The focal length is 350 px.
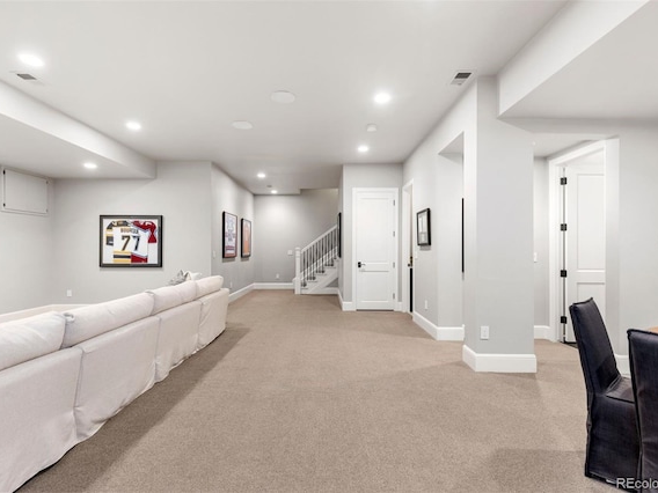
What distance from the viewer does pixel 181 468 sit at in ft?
6.19

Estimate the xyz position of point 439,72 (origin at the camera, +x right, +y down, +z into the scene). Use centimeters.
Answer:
(103, -163, 334)

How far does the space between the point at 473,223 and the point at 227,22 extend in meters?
2.75

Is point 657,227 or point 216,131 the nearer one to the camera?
point 657,227

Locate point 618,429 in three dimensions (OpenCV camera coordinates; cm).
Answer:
(143, 91, 178)

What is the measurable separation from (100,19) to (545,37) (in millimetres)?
3269

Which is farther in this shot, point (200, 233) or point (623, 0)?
point (200, 233)

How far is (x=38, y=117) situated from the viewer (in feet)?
12.9

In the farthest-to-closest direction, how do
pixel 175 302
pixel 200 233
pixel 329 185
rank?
1. pixel 329 185
2. pixel 200 233
3. pixel 175 302

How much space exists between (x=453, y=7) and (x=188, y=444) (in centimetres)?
332

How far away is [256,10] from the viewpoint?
245cm

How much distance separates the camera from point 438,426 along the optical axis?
238 centimetres

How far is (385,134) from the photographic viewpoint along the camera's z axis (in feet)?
16.8

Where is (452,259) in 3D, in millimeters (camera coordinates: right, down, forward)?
(1615, 176, 4685)

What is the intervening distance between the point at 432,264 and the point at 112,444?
4.05 metres

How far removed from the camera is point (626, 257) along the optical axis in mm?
3514

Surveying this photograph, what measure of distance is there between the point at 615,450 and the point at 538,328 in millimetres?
3315

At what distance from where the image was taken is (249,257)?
32.9ft

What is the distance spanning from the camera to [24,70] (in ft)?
10.6

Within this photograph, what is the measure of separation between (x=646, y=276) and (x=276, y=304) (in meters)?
5.92

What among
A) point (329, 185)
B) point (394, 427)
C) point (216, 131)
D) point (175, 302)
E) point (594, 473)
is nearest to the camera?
point (594, 473)

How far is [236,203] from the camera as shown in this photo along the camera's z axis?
869 centimetres

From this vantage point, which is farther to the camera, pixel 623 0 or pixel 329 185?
pixel 329 185
